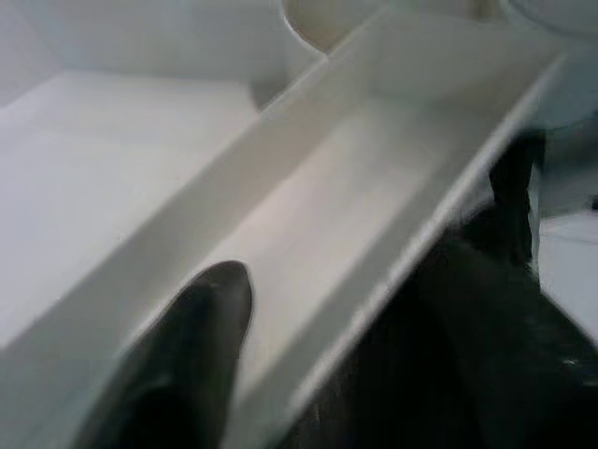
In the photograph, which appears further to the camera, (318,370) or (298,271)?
(298,271)

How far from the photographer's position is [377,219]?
12.0 cm

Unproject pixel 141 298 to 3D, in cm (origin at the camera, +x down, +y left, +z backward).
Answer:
(2.1, 4.5, -10.6)

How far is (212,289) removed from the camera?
82 mm

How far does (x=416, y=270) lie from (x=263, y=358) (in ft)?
0.142

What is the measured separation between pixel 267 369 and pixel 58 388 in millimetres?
54

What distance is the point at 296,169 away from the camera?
0.445ft

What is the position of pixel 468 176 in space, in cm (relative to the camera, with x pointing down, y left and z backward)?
(-1.3, -4.5, -10.3)

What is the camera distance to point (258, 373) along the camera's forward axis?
0.091 meters

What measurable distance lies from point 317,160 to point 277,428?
0.090 meters

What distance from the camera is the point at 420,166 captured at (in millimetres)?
129

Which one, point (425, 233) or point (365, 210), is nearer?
point (425, 233)

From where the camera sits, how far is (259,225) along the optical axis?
12.5 cm

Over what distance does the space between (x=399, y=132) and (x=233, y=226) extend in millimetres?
69

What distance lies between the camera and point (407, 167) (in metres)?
0.130

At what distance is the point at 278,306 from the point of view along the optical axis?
10.5 centimetres

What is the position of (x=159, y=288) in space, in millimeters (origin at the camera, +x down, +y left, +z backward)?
(18, 41, -108)

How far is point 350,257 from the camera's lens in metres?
0.112

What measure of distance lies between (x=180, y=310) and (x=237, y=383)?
27 mm

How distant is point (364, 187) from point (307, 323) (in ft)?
0.169
